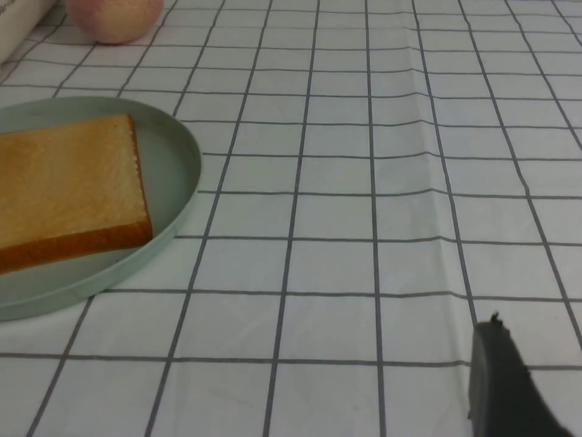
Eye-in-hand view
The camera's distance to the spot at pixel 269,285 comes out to 0.287 m.
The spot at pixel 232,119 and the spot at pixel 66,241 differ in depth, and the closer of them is the spot at pixel 66,241.
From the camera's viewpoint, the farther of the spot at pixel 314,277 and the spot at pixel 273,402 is the spot at pixel 314,277.
